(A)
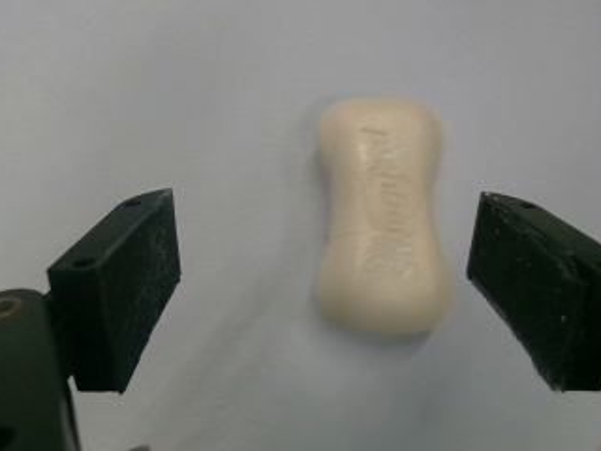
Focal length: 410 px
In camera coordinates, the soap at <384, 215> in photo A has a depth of 14.6 cm.
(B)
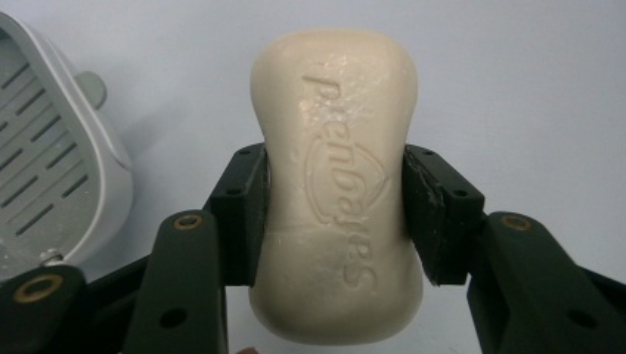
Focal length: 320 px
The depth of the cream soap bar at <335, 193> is 7.9 cm.
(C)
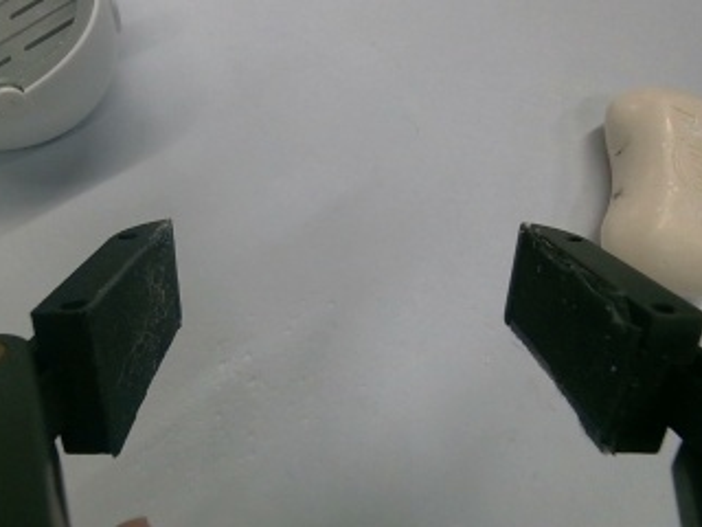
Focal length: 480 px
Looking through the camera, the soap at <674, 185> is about 19.3 cm away.
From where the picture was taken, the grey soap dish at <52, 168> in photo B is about 15.0 cm away.
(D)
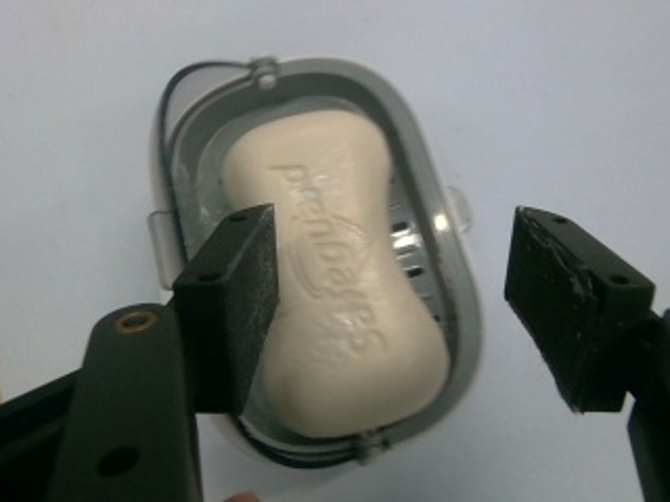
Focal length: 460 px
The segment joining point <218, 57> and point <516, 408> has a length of 19.0 cm.
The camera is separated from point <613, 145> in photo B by 20.3 cm.
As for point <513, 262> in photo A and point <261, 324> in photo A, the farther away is point <261, 324> in photo A.
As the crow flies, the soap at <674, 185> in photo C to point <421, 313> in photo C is 10.9 cm.
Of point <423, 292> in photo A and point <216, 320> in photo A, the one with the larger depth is point <216, 320> in photo A.
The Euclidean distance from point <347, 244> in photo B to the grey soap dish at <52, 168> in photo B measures 15.1 cm.
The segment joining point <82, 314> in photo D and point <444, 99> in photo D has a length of 17.0 cm.
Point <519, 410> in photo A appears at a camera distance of 16.2 cm.
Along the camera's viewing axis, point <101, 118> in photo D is 19.1 cm out.
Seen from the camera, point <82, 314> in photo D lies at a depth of 17.2 cm.
